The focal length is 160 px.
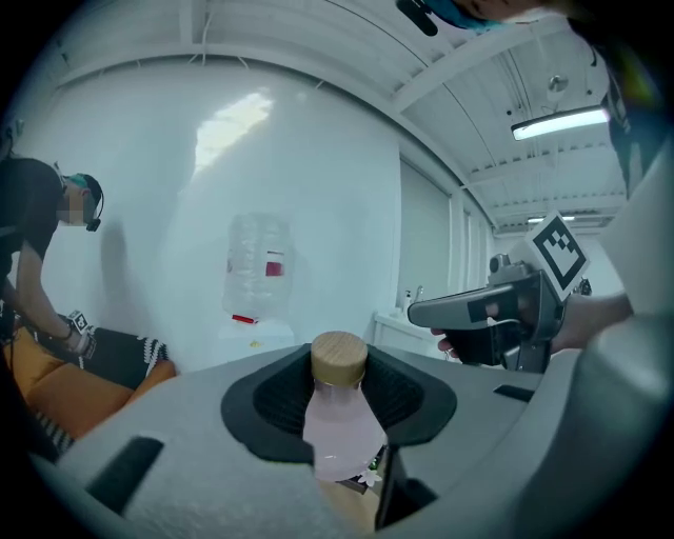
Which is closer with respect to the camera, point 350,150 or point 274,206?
point 274,206

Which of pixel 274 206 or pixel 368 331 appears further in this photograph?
pixel 368 331

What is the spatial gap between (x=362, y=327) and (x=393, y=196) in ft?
3.95

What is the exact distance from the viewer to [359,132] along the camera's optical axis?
46.79 inches

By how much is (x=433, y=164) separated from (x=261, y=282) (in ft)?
8.47

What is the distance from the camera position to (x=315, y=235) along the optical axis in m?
1.01

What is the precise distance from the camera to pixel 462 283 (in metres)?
2.26

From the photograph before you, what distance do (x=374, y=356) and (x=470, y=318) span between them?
0.10 meters

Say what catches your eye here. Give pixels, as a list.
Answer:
- small container (338, 420)

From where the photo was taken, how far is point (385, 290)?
1310 millimetres

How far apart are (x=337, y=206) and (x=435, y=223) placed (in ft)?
5.83

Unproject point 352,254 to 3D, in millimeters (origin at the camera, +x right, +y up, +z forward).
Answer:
(111, 92, 1142)

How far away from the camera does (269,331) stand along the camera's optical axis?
1.999ft

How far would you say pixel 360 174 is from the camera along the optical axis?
1.19 meters

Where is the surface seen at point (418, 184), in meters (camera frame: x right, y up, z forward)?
(1.119, 1.130, 1.899)

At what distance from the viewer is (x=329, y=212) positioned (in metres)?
1.05

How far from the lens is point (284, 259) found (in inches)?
28.40
